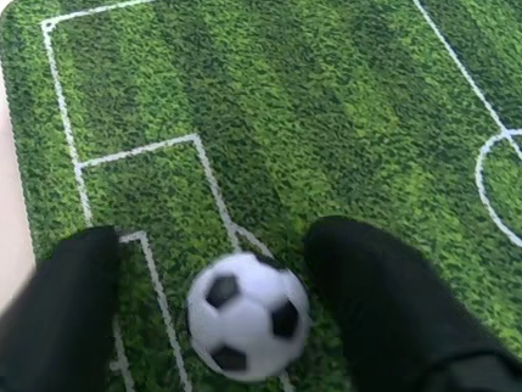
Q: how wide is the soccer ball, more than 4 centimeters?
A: nope
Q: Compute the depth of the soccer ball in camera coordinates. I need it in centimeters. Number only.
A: 8.8
